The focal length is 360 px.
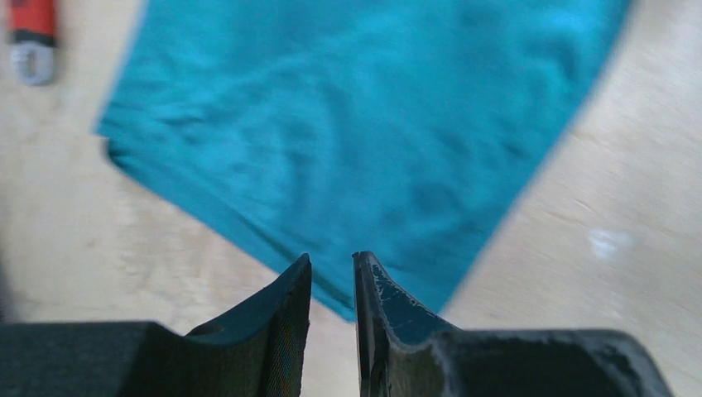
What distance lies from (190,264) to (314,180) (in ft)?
0.357

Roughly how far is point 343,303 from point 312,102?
119 mm

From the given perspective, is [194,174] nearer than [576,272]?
No

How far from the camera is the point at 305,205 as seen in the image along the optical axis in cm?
21.2

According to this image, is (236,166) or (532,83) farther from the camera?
(236,166)

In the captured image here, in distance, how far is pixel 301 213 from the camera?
21.3cm

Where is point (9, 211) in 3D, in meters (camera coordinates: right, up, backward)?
(-0.279, -0.008, -0.283)

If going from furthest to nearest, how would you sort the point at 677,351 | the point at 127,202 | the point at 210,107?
1. the point at 127,202
2. the point at 210,107
3. the point at 677,351

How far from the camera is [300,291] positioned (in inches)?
4.39

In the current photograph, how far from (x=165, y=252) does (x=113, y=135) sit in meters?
0.089

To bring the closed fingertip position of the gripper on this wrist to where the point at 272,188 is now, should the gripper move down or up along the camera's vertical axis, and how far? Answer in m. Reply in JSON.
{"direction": "up", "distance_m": 0.033}

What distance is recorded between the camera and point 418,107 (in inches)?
7.41

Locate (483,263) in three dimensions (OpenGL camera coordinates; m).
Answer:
(0.068, -0.033, -0.190)

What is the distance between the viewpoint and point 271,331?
7.6 centimetres

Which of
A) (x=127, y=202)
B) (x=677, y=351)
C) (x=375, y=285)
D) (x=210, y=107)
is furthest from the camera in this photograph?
(x=127, y=202)

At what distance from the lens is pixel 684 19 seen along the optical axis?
0.156 metres

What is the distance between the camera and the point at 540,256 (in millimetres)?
182

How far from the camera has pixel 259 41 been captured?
8.20 inches

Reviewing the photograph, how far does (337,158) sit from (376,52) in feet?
0.200

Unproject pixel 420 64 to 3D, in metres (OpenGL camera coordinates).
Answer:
(0.034, 0.072, -0.185)

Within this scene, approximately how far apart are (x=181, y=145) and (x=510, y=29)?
0.204 metres

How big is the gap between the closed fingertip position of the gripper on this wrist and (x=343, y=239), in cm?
6.0

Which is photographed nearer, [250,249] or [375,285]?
[375,285]

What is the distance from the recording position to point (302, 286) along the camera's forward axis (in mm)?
116

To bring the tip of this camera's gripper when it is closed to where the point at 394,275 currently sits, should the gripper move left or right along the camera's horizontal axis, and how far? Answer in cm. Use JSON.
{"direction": "right", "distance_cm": 2.9}

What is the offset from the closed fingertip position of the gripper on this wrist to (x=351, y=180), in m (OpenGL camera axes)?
(0.005, 0.037, -0.054)

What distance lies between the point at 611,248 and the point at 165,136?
0.268 metres
